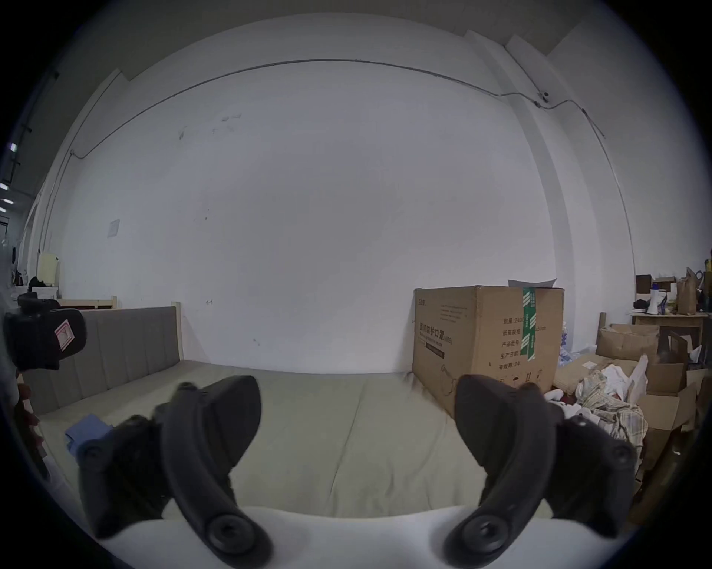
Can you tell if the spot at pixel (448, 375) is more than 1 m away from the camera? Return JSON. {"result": false}
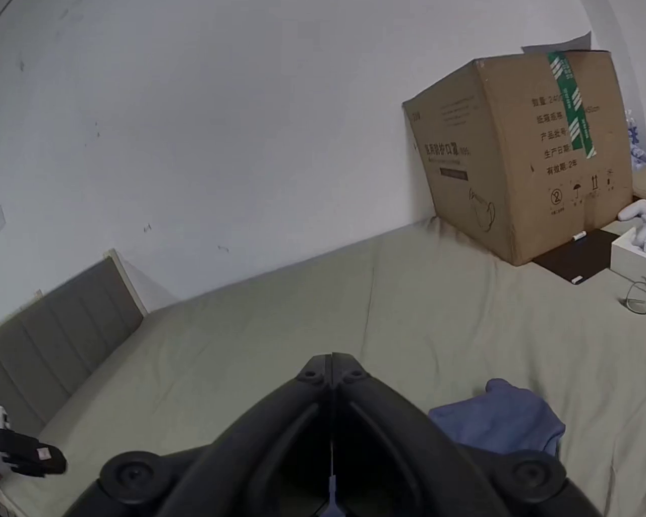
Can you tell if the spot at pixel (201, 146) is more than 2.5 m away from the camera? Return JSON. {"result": false}
